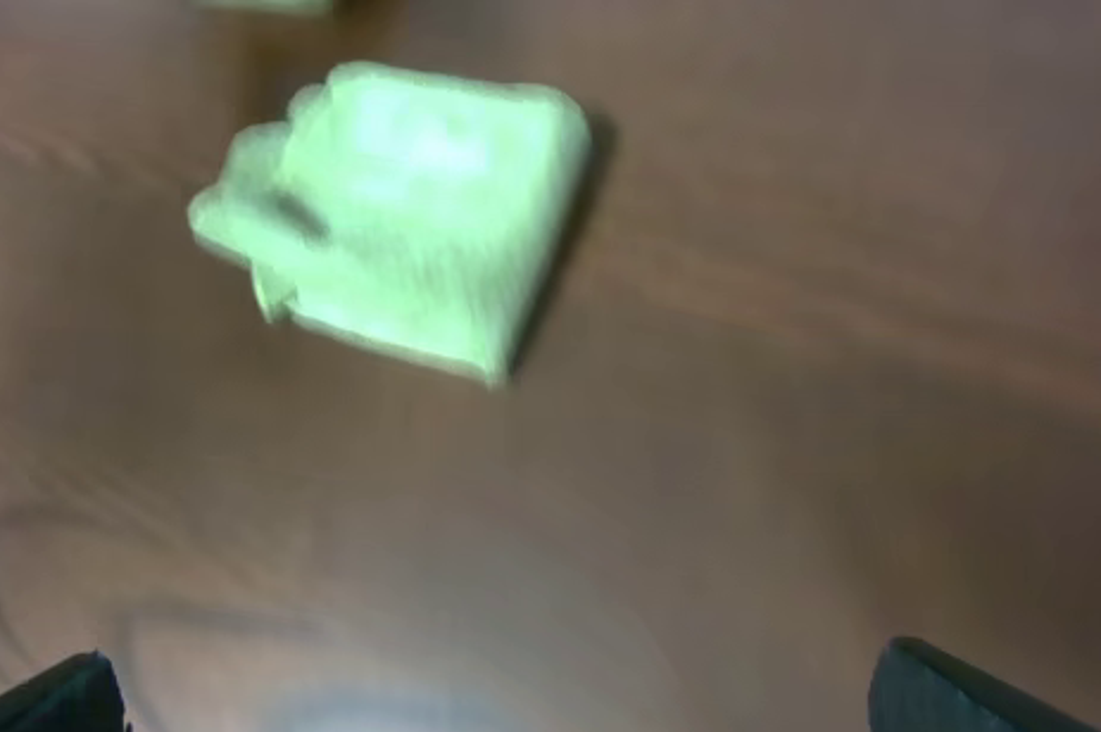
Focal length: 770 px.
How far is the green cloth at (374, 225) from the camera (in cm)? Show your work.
Physical size ≈ 12.7 cm
Edges: (341, 336), (421, 75)
Size in pixels = √((421 - 341)² + (336 - 75)²) = 273 px
Depth = focal length · physical size / size in pixels = 770 · 12.7 / 273 = 35.8 cm
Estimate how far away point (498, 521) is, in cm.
31.6
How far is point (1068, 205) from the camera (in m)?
0.296
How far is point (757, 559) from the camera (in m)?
0.281
